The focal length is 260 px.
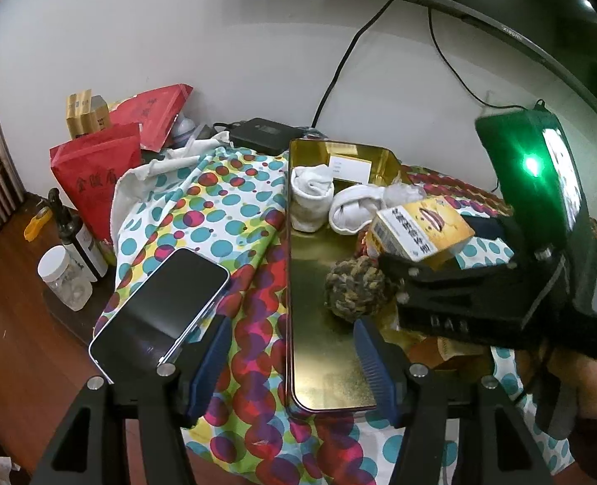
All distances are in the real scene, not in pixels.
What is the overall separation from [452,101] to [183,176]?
19.55 inches

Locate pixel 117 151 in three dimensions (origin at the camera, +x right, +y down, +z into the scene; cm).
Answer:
(-26.5, -13.7, 29.3)

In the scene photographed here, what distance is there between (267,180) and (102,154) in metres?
0.265

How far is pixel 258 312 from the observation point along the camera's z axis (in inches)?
8.67

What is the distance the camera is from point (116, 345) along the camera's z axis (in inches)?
6.58

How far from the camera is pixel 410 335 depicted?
0.662 feet

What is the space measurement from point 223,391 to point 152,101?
21.60 inches

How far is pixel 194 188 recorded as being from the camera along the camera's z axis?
0.327 meters

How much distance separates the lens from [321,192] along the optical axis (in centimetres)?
26.1

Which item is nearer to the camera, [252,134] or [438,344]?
[438,344]

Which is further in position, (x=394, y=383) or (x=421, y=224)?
(x=421, y=224)

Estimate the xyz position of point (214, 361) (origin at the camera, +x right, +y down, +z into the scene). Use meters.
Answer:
(-0.031, 0.044, 0.084)

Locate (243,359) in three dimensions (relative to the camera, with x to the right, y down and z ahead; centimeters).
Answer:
(-4.4, 9.4, 18.9)

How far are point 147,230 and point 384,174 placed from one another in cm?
36.0

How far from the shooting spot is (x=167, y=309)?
199 mm

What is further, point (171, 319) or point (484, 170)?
point (484, 170)

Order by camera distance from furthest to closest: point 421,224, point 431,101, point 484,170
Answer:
1. point 484,170
2. point 431,101
3. point 421,224

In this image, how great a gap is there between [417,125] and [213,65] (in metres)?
0.430

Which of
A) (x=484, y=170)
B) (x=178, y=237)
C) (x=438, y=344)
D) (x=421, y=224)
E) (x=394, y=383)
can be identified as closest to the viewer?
(x=394, y=383)

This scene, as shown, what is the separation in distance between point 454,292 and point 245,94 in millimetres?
519

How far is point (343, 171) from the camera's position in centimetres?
29.6

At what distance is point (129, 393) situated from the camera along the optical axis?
5.9 centimetres

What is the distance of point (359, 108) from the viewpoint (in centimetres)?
42.7
